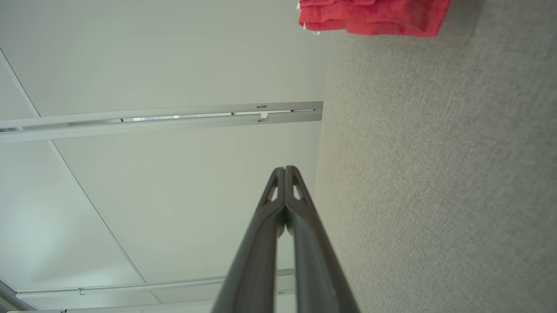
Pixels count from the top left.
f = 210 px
[request] Tell me how far into the scene point (468, 268) sits, measured from the camera. Use cm. Roughly is fine.
[reply] 13 cm
[request] camera to point (372, 217) distance pls
Use cm. Roughly is fine.
[reply] 24 cm
[request] Which object lies further away from the lens, point (482, 122) or point (422, 278)?
[reply] point (422, 278)
[request] How far does point (397, 272) lie from the point of view of this shot? Use cm. Roughly is fine.
[reply] 20 cm
[request] Could you check if point (354, 113) is closer to the camera than 60 cm?
[reply] yes
[request] In this image, is point (364, 241) over 50 cm away from the camera?
[reply] no
[request] Please give distance of point (468, 268) from point (364, 241). Use cm. Roughly is fine.
[reply] 14 cm
